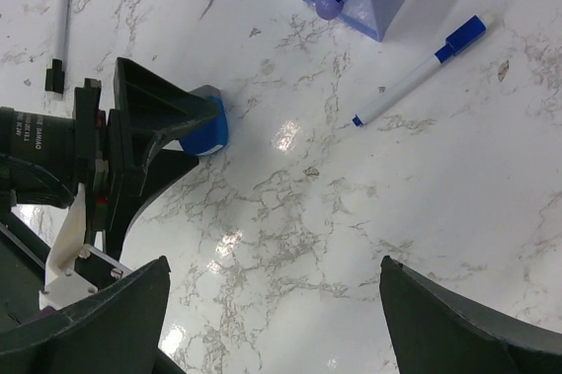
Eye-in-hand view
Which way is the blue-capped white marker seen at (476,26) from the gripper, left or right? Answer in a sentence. Relative to the end effector, the blue-capped white marker seen at (476,26) falls on the right.
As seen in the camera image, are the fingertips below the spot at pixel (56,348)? No.
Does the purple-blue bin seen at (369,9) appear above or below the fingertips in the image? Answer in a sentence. In the image, the purple-blue bin seen at (369,9) is above the fingertips.
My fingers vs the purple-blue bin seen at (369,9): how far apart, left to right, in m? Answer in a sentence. Taken left-right from the claw, the purple-blue bin seen at (369,9) is located 0.059 m right.
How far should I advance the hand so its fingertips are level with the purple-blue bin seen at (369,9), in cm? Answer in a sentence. Along where the gripper points, the separation between its tips and the purple-blue bin seen at (369,9) is 16.7 cm.
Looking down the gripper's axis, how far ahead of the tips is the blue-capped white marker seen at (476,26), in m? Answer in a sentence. Along the gripper's pointing direction, the blue-capped white marker seen at (476,26) lies ahead of the fingertips by 0.180 m.
